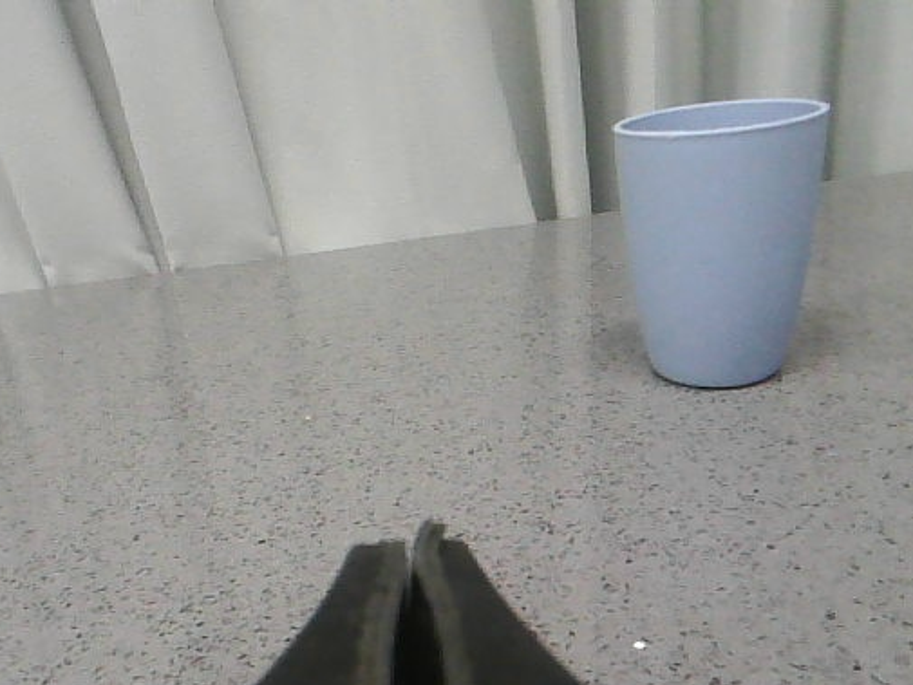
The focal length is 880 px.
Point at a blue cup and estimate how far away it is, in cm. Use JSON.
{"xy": [722, 241], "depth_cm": 32.9}
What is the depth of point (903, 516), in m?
0.27
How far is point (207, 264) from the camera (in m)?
0.68
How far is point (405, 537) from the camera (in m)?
0.29
